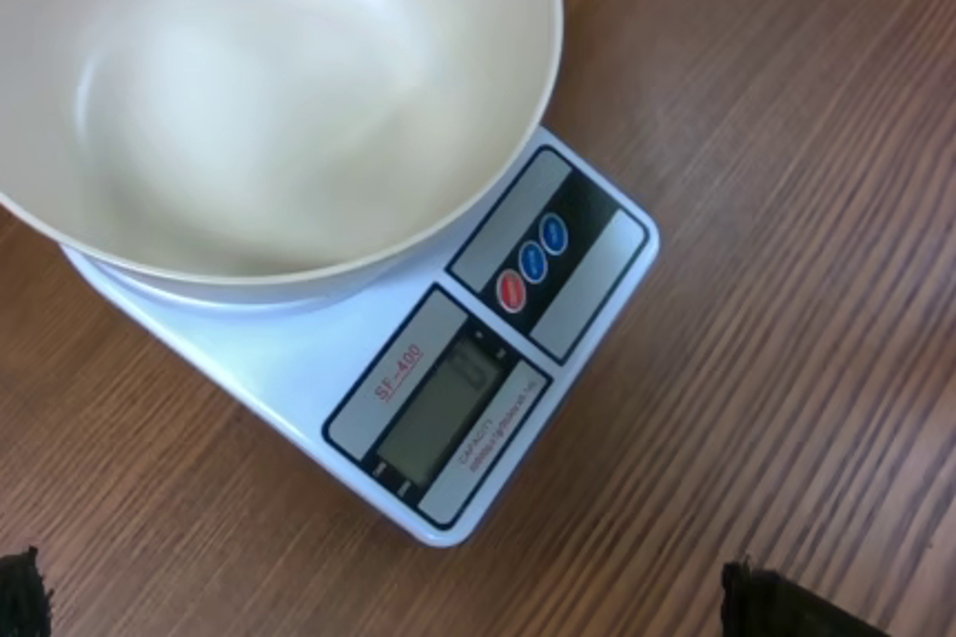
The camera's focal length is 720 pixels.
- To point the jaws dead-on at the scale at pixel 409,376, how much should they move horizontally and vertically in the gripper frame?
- Right: 0.4cm / down: 4.7cm
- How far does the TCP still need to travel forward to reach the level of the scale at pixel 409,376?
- About 14.8cm
